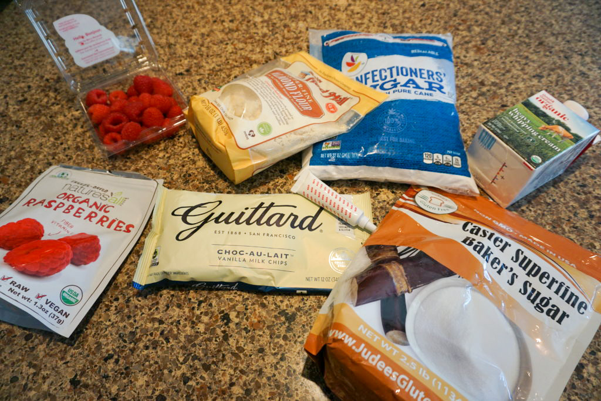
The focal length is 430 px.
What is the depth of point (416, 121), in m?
0.489
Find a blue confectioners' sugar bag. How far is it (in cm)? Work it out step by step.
Position in the image: (401, 117)
Edge pixels: (367, 34), (423, 184)
Size in the image = sqrt((423 - 367)^2 + (184 - 34)^2) = 160 px
Actual size ≈ 18.4 cm
Depth = focal length * actual size / size in the image = 430 * 18.4 / 160 = 49.4 cm
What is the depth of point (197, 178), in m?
0.506
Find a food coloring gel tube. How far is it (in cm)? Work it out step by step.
Position in the image: (330, 200)
Edge pixels: (297, 178), (375, 229)
Size in the image = sqrt((375 - 297)^2 + (229 - 178)^2) = 93 px
Actual size ≈ 9.7 cm
Depth = focal length * actual size / size in the image = 430 * 9.7 / 93 = 44.8 cm
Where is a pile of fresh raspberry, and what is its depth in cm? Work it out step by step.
Position in the image: (133, 114)
Edge pixels: (93, 122), (178, 105)
Size in the image = sqrt((178 - 93)^2 + (122 - 105)^2) = 87 px
Actual size ≈ 10.6 cm
Depth = focal length * actual size / size in the image = 430 * 10.6 / 87 = 52.4 cm
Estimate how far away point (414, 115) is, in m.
0.493
